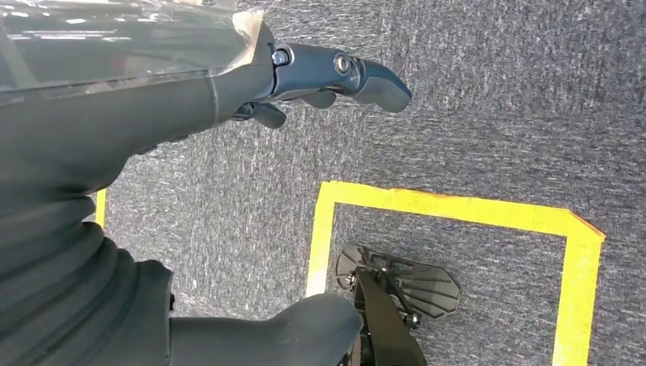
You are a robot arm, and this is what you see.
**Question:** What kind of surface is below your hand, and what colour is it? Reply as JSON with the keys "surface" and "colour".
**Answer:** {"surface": "carpeted floor", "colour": "grey"}

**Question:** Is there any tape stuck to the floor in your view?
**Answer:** Yes, there is tape stuck to the floor.

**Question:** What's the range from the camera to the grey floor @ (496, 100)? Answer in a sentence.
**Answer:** The grey floor @ (496, 100) is at a depth of 48.7cm.

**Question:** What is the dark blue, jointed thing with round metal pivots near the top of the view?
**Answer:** A robotic finger

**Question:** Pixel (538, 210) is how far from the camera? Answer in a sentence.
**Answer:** From the viewpoint of this photo, pixel (538, 210) is 47.0cm away.

